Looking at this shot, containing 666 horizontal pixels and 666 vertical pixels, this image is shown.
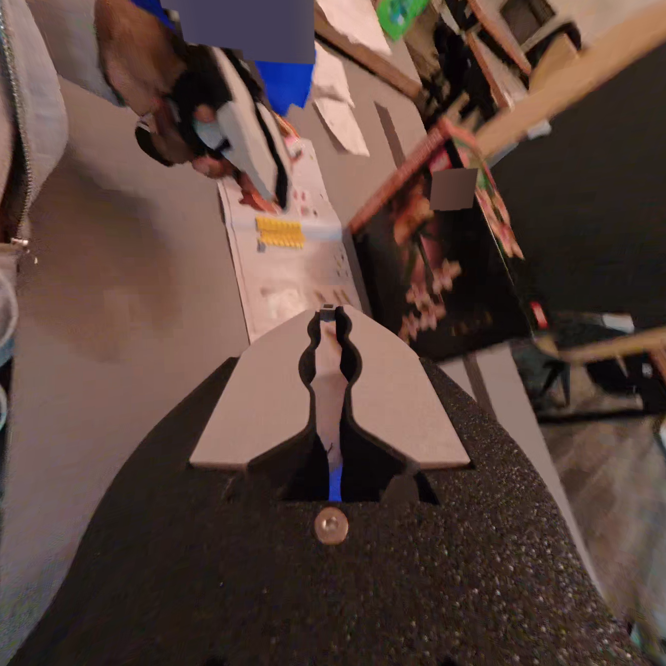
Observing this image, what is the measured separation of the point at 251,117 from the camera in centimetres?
18.7

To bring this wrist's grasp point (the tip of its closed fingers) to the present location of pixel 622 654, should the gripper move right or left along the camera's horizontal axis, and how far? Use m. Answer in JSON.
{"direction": "right", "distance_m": 0.043}

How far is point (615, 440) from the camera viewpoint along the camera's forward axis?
2599mm

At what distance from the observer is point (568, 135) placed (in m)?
0.34

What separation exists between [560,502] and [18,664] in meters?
0.74

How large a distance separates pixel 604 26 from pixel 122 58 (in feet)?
19.39

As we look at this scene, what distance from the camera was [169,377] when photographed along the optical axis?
0.25 meters

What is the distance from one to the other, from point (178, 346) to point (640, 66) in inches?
22.13

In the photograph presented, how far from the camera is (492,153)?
15.56 inches

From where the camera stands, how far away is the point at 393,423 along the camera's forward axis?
7.2cm

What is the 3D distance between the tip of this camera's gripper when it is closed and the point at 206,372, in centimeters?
18.3

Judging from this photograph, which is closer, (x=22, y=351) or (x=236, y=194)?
(x=22, y=351)

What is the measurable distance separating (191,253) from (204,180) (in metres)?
0.11

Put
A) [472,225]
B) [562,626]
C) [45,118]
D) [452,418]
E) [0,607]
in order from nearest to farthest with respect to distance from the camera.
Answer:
[562,626]
[452,418]
[0,607]
[45,118]
[472,225]

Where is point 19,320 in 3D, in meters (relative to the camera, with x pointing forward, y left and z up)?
(0.213, 0.239, 0.009)

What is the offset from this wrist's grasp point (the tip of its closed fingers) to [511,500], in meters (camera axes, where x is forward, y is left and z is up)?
(-0.087, -0.038, -0.044)

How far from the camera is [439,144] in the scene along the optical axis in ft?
1.06

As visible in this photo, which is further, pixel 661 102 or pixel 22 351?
pixel 661 102

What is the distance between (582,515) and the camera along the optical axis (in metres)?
1.86

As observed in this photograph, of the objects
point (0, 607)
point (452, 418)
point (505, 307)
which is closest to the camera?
point (452, 418)

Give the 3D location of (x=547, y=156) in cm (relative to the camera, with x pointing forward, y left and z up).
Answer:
(35.0, -26.8, 22.1)

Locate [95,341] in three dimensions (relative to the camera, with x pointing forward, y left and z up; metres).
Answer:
(0.233, 0.197, -0.007)

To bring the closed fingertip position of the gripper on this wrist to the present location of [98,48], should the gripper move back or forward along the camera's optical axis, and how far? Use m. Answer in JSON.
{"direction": "forward", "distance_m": 0.065}

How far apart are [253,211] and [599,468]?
10.364ft

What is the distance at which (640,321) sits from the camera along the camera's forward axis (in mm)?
294

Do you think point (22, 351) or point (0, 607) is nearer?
point (0, 607)

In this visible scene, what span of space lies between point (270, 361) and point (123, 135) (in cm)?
37.2
